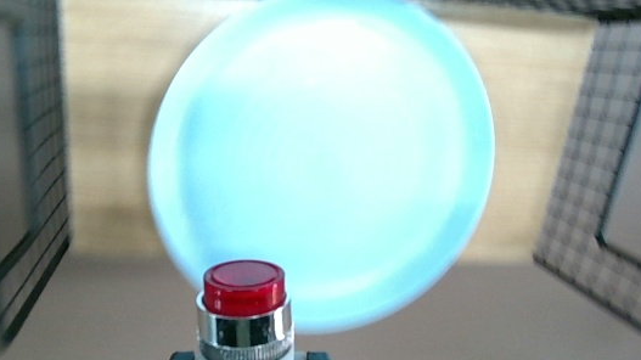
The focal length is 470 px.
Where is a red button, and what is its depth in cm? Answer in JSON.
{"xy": [243, 288], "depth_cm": 14.0}
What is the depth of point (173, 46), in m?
0.265
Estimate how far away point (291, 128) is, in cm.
26.0
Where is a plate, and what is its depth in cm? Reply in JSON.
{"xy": [321, 140], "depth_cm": 26.6}
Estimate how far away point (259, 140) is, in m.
0.257
